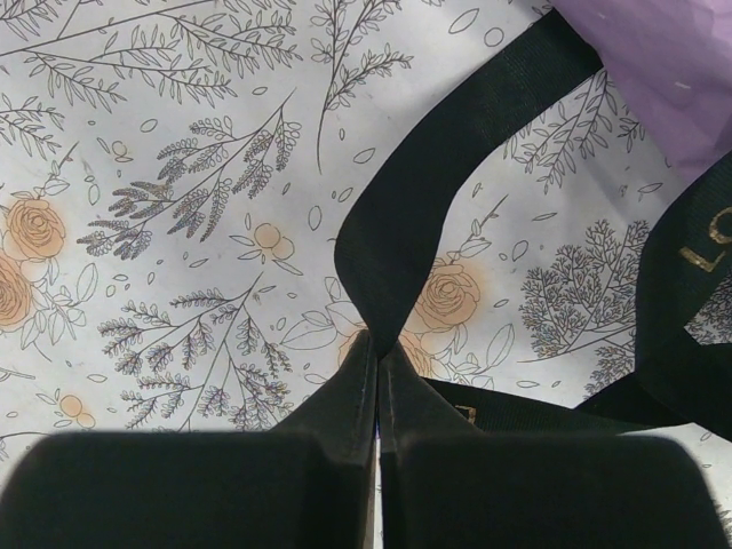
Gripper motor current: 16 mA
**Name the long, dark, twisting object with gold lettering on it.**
It looks like a dark ribbon or strap with gold lettering.

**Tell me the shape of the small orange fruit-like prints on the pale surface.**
Round, like small circles.

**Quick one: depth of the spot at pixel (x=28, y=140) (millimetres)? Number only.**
203

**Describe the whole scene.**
A dark ribbon-like strip with some gold lettering twists across a pale surface printed with leafy sprigs and orange flowers. Something purple and shiny sits in the upper right corner. Two dark gripper fingers reach in from the bottom and meet at the strip.

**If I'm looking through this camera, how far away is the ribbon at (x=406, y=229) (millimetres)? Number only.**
179

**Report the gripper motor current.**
16 mA

